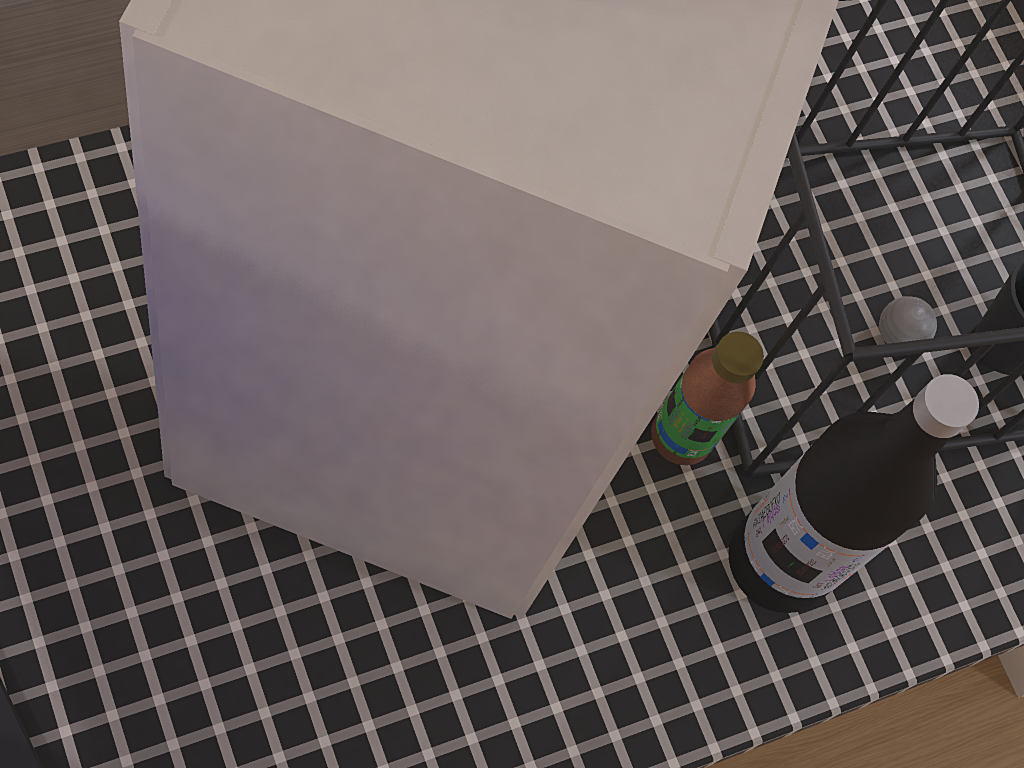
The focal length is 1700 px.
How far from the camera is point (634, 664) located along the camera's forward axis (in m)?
1.132

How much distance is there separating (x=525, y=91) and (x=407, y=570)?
518mm

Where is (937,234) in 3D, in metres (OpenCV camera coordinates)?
(0.324, -0.114, 1.296)

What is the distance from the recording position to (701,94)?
0.673m

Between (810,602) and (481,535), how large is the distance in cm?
26.4

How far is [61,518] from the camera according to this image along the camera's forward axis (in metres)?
1.109

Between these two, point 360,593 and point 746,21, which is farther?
point 360,593

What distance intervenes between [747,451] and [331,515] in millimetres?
307

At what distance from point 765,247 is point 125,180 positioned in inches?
18.46

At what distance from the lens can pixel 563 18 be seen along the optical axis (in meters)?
0.676

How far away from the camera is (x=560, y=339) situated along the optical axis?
743mm

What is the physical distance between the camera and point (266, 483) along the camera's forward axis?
1.058 meters

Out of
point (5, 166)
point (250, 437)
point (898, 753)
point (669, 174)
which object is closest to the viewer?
point (669, 174)

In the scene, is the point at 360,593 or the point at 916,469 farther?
the point at 360,593

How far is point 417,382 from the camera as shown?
839 millimetres

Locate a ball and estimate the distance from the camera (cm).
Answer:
[907,320], 121.9 cm

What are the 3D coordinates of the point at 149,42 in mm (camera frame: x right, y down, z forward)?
(-137, -129, 643)

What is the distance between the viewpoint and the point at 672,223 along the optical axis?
2.129 ft
